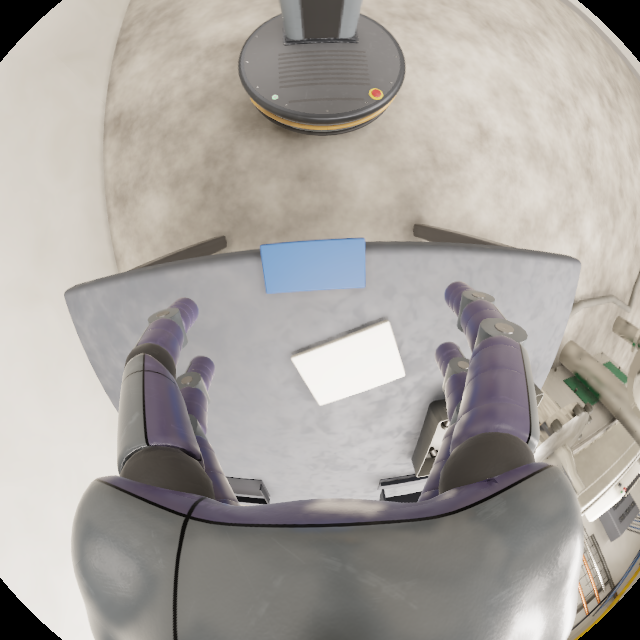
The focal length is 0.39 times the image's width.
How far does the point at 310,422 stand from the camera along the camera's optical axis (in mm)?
397

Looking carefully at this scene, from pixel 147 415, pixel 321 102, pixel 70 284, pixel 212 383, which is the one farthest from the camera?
pixel 70 284

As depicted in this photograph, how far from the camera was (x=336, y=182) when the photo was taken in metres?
0.93

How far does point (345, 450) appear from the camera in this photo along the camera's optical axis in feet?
1.43

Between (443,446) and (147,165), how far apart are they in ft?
4.66

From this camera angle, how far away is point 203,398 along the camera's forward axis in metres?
0.13

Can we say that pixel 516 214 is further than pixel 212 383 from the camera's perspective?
Yes

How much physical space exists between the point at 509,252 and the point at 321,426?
41.1 cm

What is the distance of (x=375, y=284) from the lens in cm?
29.4

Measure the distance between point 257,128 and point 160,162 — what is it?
0.50 m

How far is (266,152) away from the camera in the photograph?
33.97 inches

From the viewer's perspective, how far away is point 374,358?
33.1 centimetres

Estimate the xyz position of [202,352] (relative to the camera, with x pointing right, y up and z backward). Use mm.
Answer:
(-173, -48, -336)

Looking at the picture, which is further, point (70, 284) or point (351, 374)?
point (70, 284)

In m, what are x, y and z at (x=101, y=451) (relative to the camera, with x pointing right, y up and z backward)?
(-1.097, -0.660, -0.770)

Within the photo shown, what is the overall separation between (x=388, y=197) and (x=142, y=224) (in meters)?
1.20

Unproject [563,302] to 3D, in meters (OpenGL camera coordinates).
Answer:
(0.456, 0.033, -0.303)

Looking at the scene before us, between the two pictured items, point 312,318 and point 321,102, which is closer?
point 312,318

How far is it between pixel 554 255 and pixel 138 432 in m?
0.52

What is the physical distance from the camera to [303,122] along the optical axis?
63.6 cm

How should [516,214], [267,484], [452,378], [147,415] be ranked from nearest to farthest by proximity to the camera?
[147,415] → [452,378] → [267,484] → [516,214]

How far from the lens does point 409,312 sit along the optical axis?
31.1cm

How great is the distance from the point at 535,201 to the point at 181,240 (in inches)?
74.44
